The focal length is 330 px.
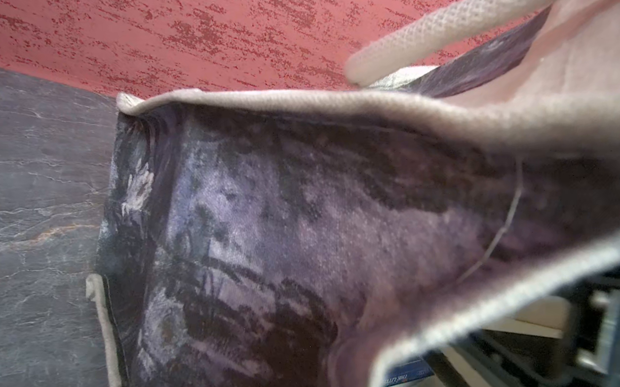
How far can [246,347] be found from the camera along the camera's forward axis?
0.114 metres

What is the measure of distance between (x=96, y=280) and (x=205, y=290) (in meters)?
0.146

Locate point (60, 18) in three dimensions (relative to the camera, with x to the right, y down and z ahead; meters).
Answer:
(-0.327, -0.214, 0.462)

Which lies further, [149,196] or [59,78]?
[59,78]

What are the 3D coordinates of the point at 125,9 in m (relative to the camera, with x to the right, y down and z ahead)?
(-0.247, -0.230, 0.469)

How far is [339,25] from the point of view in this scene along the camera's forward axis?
53.2cm

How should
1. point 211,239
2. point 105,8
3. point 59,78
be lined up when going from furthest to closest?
point 59,78 → point 105,8 → point 211,239

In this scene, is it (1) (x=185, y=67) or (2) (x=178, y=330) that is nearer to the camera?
(2) (x=178, y=330)

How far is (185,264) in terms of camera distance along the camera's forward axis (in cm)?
15.1

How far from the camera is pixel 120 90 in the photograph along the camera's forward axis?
1.723 feet

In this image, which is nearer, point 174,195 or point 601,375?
point 601,375

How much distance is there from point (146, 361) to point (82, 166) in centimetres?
28.2

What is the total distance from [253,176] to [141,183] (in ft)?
0.317

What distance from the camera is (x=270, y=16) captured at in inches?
19.92

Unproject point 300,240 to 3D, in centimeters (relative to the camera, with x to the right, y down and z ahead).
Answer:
(-0.3, 1.5, 10.9)

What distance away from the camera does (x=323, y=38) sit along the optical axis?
1.765 feet

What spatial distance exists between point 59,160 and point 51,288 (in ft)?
0.532

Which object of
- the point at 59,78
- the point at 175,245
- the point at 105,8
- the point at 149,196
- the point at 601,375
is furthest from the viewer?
the point at 59,78

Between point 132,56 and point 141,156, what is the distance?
1.258 feet

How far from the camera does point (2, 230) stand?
27.8 centimetres

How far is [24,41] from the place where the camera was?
46.9 cm

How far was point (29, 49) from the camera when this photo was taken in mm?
475

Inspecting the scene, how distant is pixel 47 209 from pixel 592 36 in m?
0.387
